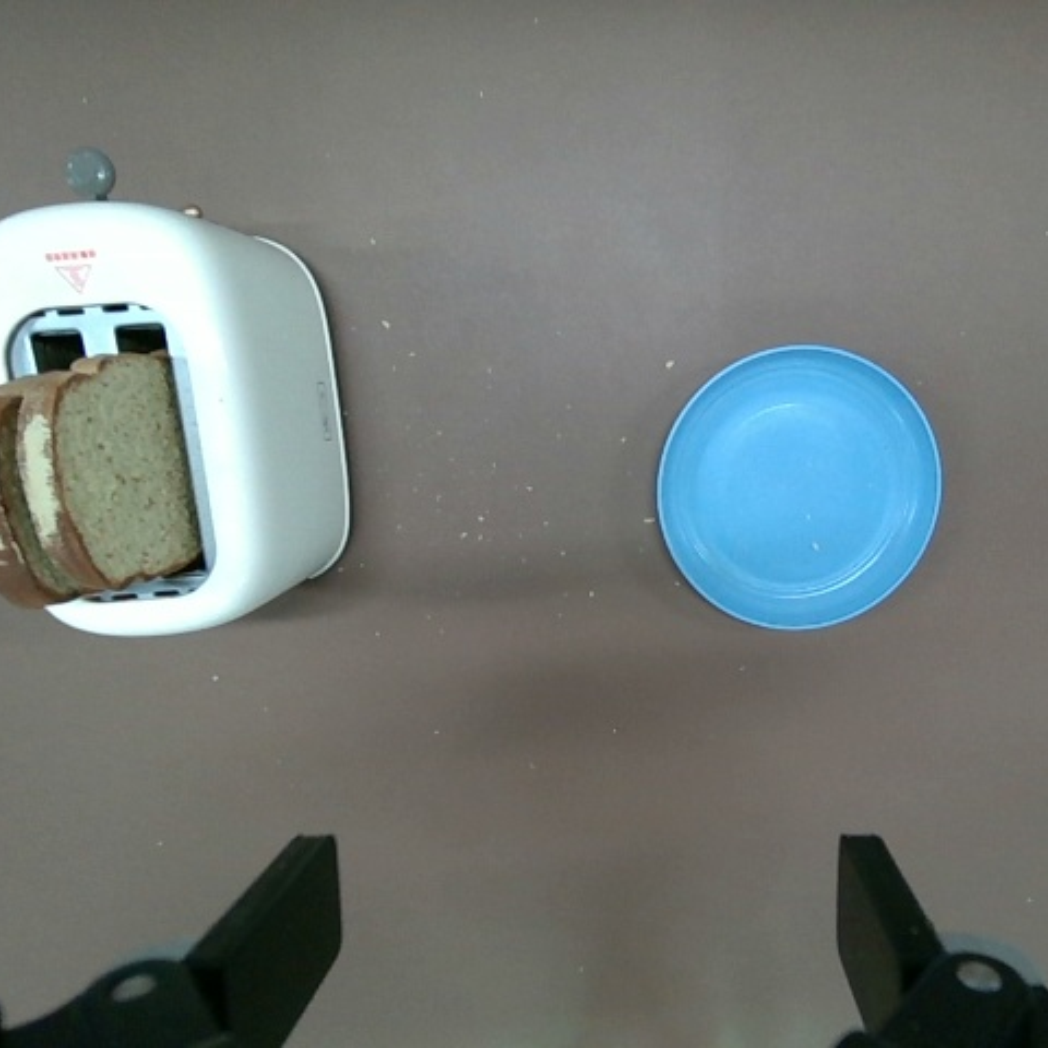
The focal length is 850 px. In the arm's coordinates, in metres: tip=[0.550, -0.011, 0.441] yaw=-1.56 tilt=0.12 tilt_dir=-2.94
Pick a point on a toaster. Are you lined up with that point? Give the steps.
Toaster: pixel (86, 278)
Going straight down, the gripper lands at: (615, 492)
Offset right in the image ≈ -0.256 m
Offset up in the image ≈ 0.139 m
Image right, in the arm's axes = (cos(yaw), sin(yaw)) = (cos(-1.56), sin(-1.56)) = (0.011, -1.000)
Image up, in the arm's axes = (-sin(yaw), cos(yaw)) = (1.000, 0.011)
Move = offset right * image right + offset up * image up = -0.256 * (0.011, -1.000) + 0.139 * (1.000, 0.011) = (0.136, 0.258) m
Goal = tip + move = (0.550, -0.011) + (0.136, 0.258) = (0.686, 0.247) m
Length of the move = sqrt(0.136^2 + 0.258^2) = 0.292 m
Lined up (within 0.02 m)? 0.292 >= 0.02, so no
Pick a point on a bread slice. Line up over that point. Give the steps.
Bread slice: pixel (101, 442)
Going straight down, the gripper lands at: (615, 492)
Offset right in the image ≈ -0.233 m
Offset up in the image ≈ 0.062 m
Image right, in the arm's axes = (cos(yaw), sin(yaw)) = (cos(-1.56), sin(-1.56)) = (0.011, -1.000)
Image up, in the arm's axes = (-sin(yaw), cos(yaw)) = (1.000, 0.011)
Move = offset right * image right + offset up * image up = -0.233 * (0.011, -1.000) + 0.062 * (1.000, 0.011) = (0.059, 0.234) m
Goal = tip + move = (0.550, -0.011) + (0.059, 0.234) = (0.609, 0.223) m
Length of the move = sqrt(0.059^2 + 0.234^2) = 0.241 m
Lined up before moving (within 0.02 m)? 0.241 >= 0.02, so no
